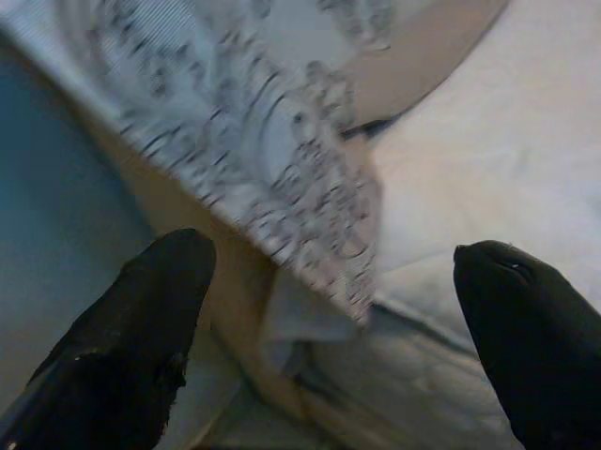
Prompt: Locate the grey patterned blanket and estimate the distance from the camera (meters). Format: JSON
Response: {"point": [281, 158], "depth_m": 0.228}

